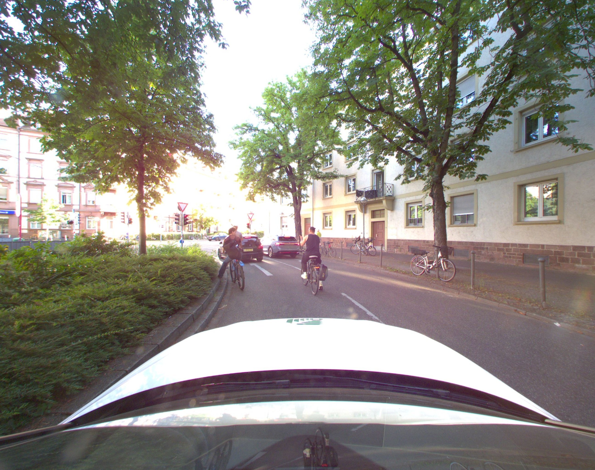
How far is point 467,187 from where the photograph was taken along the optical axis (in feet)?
37.2

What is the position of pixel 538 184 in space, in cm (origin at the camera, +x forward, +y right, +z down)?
(882, 939, -193)

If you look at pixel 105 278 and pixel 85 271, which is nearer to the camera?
pixel 105 278

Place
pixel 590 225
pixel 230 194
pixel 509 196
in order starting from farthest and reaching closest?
pixel 230 194 → pixel 509 196 → pixel 590 225

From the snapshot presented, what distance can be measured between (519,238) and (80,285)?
1391cm

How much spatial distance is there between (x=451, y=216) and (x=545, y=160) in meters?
4.29

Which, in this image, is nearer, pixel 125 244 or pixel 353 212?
pixel 125 244

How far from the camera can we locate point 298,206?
19.9 meters

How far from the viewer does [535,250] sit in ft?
28.6

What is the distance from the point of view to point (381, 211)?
1767 cm

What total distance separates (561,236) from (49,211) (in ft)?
160

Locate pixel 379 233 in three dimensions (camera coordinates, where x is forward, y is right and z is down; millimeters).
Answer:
(17437, 6075, 11)

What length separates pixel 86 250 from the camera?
746cm

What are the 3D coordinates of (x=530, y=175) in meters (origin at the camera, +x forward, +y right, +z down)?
(8.91, 9.14, -2.31)

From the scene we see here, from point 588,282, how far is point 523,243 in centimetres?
321

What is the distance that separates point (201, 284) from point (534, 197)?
42.5 ft

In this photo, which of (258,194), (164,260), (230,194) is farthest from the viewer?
(230,194)

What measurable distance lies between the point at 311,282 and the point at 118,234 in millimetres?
42749

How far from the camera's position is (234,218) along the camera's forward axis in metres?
64.3

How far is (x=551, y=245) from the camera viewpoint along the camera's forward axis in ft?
27.0

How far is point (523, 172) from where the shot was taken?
911 centimetres

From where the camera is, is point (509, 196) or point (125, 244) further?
point (509, 196)

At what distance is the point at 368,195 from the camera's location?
1690 centimetres
